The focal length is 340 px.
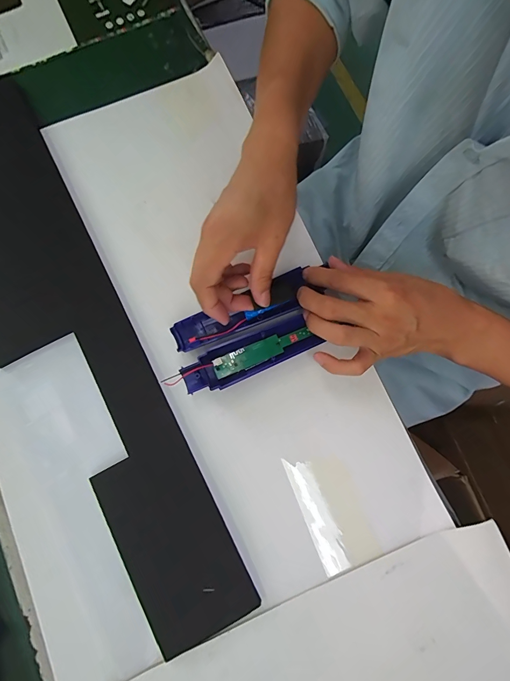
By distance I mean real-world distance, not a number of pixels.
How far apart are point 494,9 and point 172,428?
552mm

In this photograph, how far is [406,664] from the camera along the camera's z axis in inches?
11.60

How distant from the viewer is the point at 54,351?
0.338 metres

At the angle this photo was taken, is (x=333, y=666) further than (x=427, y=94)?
Yes

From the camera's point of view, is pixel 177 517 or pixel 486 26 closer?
pixel 486 26

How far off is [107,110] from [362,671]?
24.18 inches

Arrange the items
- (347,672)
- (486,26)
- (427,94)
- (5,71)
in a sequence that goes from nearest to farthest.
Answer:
(486,26) < (427,94) < (347,672) < (5,71)

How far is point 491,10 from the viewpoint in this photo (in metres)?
0.208

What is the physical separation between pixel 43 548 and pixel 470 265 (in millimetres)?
469

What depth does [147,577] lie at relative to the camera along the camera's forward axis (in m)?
0.454

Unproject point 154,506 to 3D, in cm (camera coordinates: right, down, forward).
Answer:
(-14.7, 24.2, 49.9)

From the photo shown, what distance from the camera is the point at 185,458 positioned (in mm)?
538

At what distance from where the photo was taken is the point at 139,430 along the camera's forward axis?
20.47 inches

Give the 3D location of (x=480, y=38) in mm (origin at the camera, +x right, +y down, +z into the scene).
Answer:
(146, -195, 221)

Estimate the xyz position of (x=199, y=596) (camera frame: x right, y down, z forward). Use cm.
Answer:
(-7.3, 33.4, 44.7)

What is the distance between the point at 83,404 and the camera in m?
0.345

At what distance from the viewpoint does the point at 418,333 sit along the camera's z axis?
0.293 m

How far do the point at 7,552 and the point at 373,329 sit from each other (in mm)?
384

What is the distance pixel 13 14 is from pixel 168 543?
2.296ft

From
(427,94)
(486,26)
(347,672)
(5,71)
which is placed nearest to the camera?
(486,26)

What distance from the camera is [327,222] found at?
0.488m

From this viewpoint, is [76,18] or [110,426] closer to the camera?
[110,426]

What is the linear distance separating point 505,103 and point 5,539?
20.82 inches
